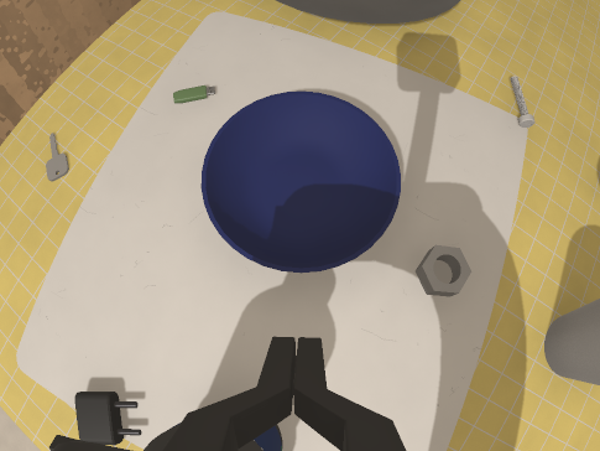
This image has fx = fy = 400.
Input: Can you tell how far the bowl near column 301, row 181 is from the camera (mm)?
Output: About 291 mm
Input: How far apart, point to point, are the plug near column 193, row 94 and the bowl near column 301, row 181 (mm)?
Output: About 119 mm
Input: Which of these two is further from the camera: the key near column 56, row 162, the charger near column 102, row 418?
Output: The key
